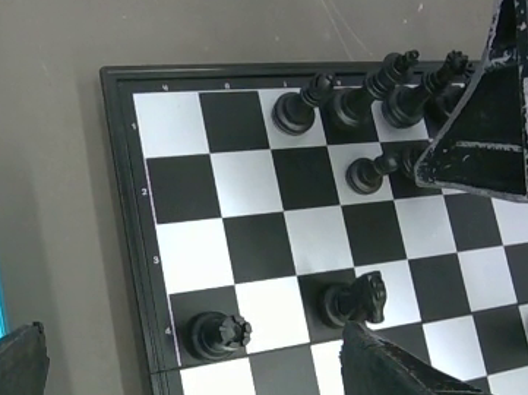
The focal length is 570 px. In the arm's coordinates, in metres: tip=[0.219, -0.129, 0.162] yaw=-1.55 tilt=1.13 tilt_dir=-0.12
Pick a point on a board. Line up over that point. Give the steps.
Board: at (246, 220)
Where the gripper would land: (107, 371)
Offset right in the picture ≈ 0.067 m
Offset up in the picture ≈ 0.079 m
Picture right, in the arm's axes = (cos(yaw), sin(yaw)) = (cos(-1.55), sin(-1.55)) = (0.021, -1.000)
Picture up, in the arm's axes = (-sin(yaw), cos(yaw)) = (1.000, 0.021)
Move = offset right × picture right + offset up × picture up = 0.067 × (0.021, -1.000) + 0.079 × (1.000, 0.021) = (0.080, -0.065) m
Goal = tip + move = (0.219, -0.129) + (0.080, -0.065) = (0.299, -0.194) m
Length of the move = √(0.080² + (-0.065)²) = 0.103 m
Lined up before moving (within 0.02 m)? 0.103 ≥ 0.02, so no
